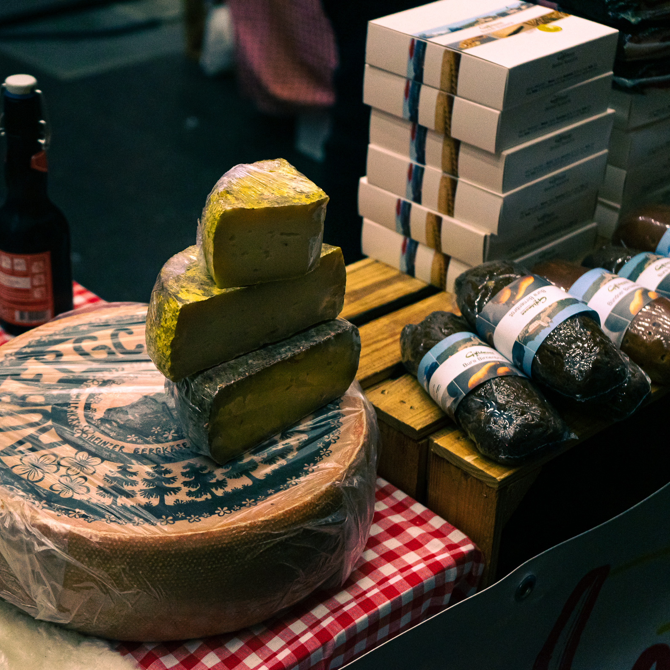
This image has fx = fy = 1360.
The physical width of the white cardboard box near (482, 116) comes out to 13 cm.
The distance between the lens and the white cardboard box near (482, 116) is 114 cm.
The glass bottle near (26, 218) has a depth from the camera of 117 cm.
